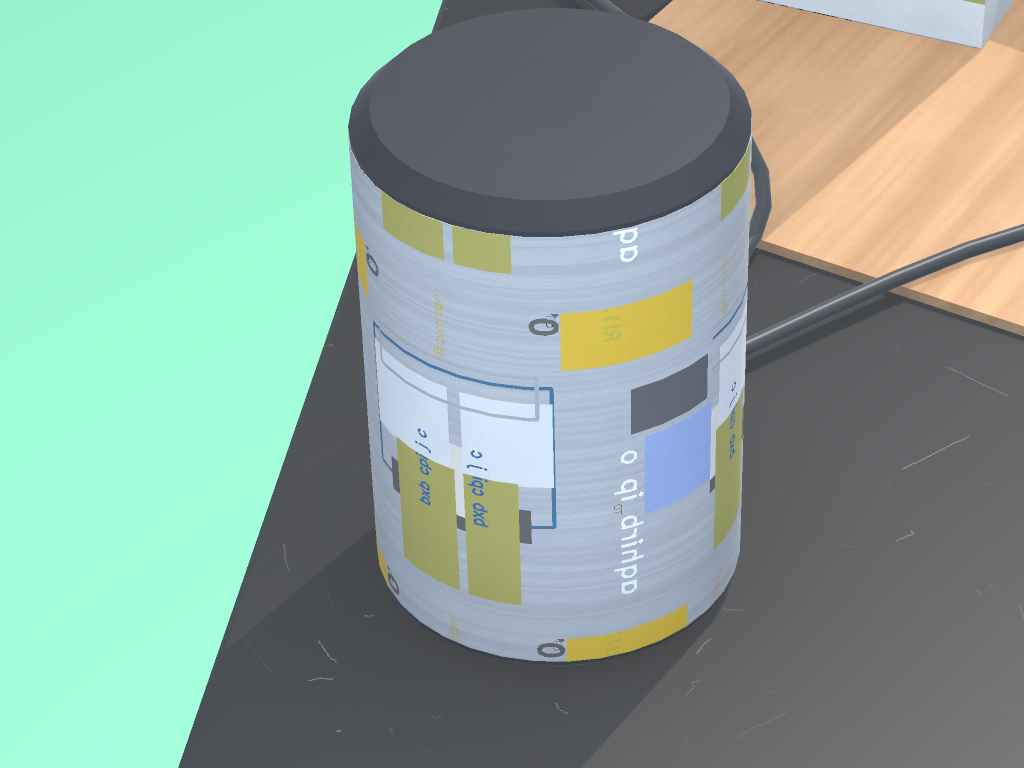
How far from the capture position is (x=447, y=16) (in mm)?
778

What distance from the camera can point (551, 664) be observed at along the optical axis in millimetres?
572

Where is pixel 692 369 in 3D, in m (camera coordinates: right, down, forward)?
(0.033, -0.003, 0.541)

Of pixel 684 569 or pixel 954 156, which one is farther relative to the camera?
pixel 954 156

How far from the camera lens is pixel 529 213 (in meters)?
0.511

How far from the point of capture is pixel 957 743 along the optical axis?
55.8 centimetres

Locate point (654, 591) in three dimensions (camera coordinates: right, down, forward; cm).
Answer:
(2.7, 4.0, 56.7)

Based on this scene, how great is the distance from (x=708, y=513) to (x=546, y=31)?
9.7cm

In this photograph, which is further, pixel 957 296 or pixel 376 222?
pixel 957 296

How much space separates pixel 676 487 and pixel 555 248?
65mm

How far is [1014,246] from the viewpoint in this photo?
683 mm

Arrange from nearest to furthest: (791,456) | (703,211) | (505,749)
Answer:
(703,211) < (505,749) < (791,456)

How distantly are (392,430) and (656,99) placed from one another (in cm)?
8.1

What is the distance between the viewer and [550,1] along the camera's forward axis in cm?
78.3

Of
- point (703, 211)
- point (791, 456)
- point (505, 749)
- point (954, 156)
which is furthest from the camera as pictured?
point (954, 156)

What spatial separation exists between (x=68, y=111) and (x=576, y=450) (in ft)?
4.529

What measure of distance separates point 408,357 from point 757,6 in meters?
0.264

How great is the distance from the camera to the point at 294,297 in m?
1.708

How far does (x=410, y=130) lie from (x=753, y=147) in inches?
7.80

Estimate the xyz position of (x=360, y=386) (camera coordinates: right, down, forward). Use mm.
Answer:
(-34, 1, 651)

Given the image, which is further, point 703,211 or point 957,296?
point 957,296

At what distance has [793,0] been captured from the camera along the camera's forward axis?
2.524ft

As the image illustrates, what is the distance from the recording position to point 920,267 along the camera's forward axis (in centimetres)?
67.1
